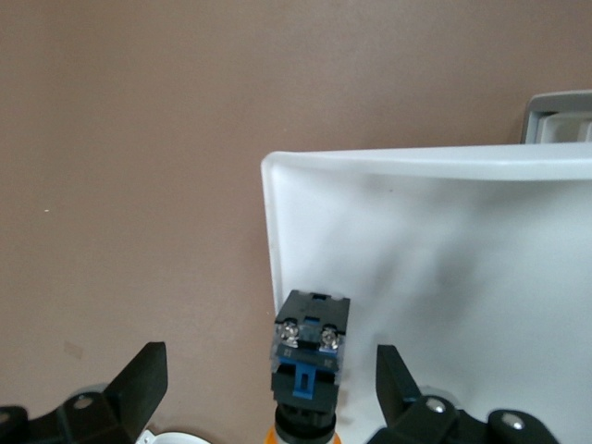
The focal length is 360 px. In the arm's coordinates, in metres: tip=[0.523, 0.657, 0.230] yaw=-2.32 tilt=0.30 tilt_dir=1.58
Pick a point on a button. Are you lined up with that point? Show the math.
Button: at (310, 355)
Going straight down, the gripper lands at: (276, 350)
Error right in the image ≈ 0.015 m
Error up in the image ≈ -0.002 m
Image right, in the arm's axes = (cos(yaw), sin(yaw)) = (cos(-2.32), sin(-2.32)) = (-0.681, -0.732)
Image up, in the arm's axes = (-sin(yaw), cos(yaw)) = (0.732, -0.681)
Move = error right * image right + error up * image up = 0.015 * (-0.681, -0.732) + (-0.002) * (0.732, -0.681) = (-0.012, -0.010) m
Target = tip + move = (0.523, 0.657) + (-0.012, -0.010) = (0.511, 0.647) m
Length of the move = sqrt((-0.012)^2 + (-0.010)^2) = 0.016 m
Lined up (within 0.02 m)? 0.016 < 0.02, so yes
